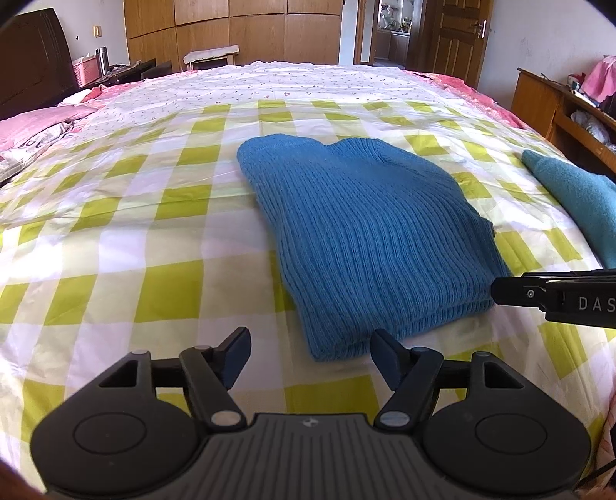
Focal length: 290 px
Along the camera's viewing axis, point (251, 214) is 26.0 centimeters out.
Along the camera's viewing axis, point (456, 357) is 17.8 centimeters out.
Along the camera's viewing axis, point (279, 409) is 15.5 centimeters out.
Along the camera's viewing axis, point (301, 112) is 45.4 centimeters out.
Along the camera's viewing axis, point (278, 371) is 17.1 centimeters out.
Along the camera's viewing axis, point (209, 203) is 27.0 centimeters out.
